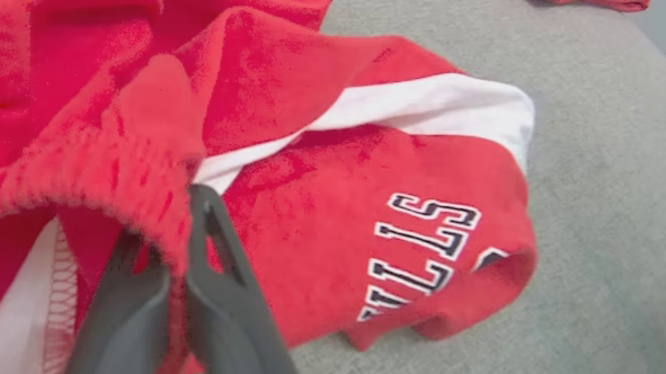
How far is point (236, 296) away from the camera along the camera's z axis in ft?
0.26

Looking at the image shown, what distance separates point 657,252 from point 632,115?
11.5 centimetres

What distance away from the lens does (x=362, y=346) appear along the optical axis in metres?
0.19

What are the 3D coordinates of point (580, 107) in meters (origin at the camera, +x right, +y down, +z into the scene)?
(0.145, -0.049, 0.373)

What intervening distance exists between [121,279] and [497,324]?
18.9 centimetres

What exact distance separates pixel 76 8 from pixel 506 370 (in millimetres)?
200

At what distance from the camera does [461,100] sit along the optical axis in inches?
8.55

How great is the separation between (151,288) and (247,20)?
0.358ft

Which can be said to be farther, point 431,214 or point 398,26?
point 398,26

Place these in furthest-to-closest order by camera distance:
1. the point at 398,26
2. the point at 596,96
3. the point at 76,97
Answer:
the point at 596,96 > the point at 398,26 > the point at 76,97

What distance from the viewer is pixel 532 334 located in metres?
0.25

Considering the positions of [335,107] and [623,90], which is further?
[623,90]

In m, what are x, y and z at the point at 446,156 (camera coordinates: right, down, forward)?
(0.038, -0.011, 0.204)

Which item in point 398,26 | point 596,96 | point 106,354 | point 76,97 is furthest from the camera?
point 596,96

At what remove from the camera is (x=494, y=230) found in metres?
0.19

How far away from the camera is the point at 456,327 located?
0.648 feet

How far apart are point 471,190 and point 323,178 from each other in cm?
4.9

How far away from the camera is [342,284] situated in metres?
0.17

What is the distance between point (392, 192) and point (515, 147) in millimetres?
63

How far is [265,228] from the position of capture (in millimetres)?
166

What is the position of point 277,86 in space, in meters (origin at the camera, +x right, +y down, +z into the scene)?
(-0.017, -0.032, 0.172)

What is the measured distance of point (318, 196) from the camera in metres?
0.18

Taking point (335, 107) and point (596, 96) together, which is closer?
point (335, 107)
